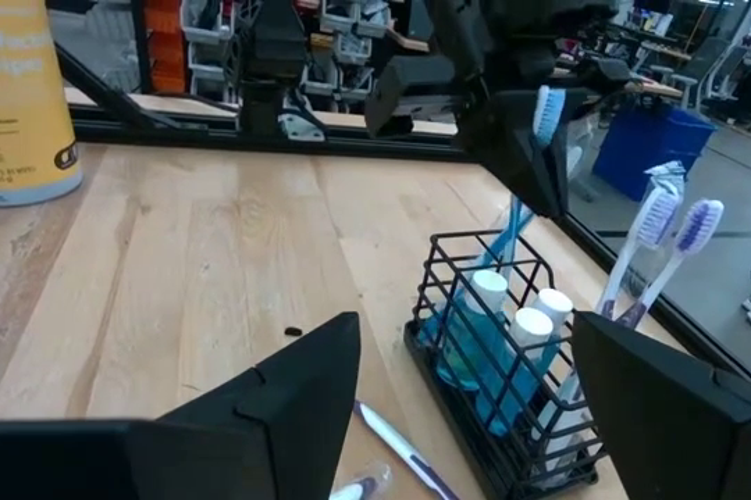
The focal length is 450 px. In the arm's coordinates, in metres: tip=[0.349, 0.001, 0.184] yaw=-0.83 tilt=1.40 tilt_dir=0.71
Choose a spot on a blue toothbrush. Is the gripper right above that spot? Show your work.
Blue toothbrush: at (511, 229)
Spot straight below the gripper: below the image
Gap right in the image ≈ 0.066 m
Gap up in the image ≈ 0.203 m
Image right, in the arm's axes = (cos(yaw), sin(yaw)) = (cos(-0.83), sin(-0.83)) = (0.675, -0.738)
Image up, in the arm's axes = (-sin(yaw), cos(yaw)) = (0.738, 0.675)
Move = gap right × image right + gap up × image up = 0.066 × (0.675, -0.738) + 0.203 × (0.738, 0.675) = (0.194, 0.088) m
Goal = tip + move = (0.349, 0.001) + (0.194, 0.088) = (0.543, 0.089) m
Distance to move = √(0.194² + 0.088²) = 0.213 m
Lined up (within 0.02 m)? 0.213 ≥ 0.02, so no
